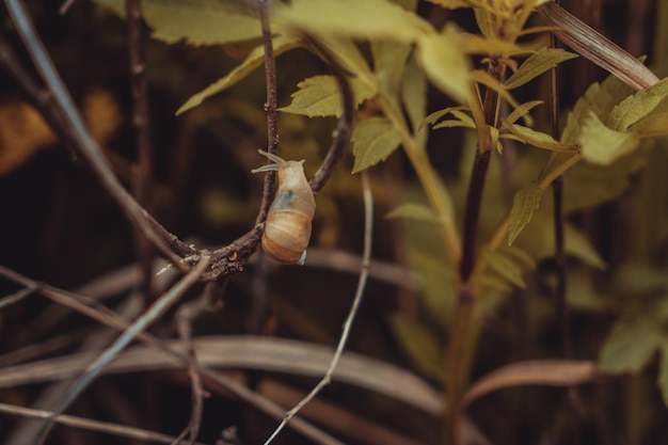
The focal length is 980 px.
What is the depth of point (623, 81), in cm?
18.1
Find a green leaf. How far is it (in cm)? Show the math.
Pixel: (240, 70)
Endpoints: (176, 112), (293, 36)
Size in pixels = √((293 − 176)² + (112 − 36)²) = 140 px
Real size ≈ 2.7 cm
Depth = focal length × real size ÷ size in pixels = 980 × 2.7 ÷ 140 = 18.9 cm
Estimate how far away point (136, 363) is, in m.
0.247
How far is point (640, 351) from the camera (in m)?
0.238
